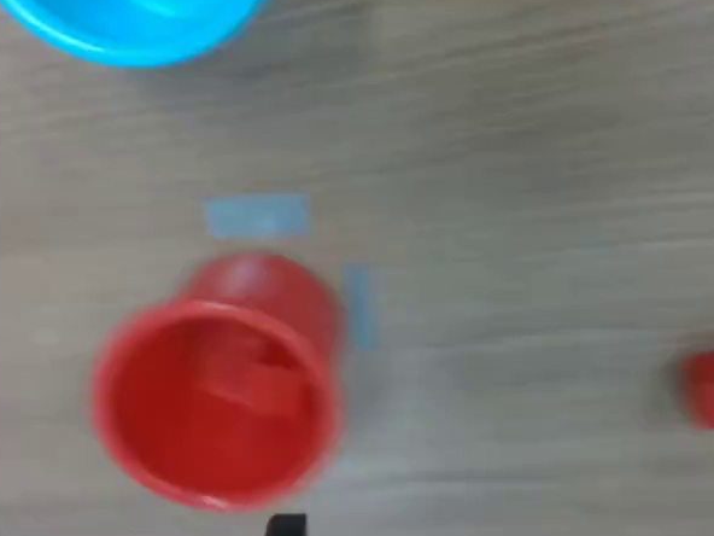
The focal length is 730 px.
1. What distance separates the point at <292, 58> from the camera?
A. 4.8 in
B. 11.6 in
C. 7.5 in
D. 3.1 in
B
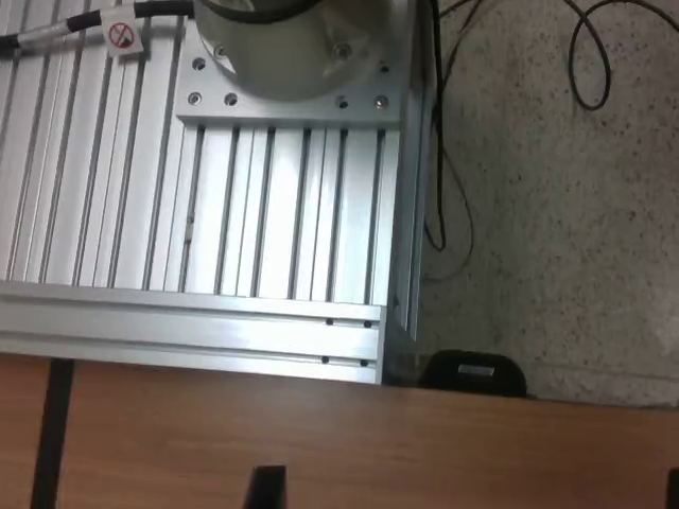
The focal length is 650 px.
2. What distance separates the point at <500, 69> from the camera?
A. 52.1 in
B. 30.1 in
A
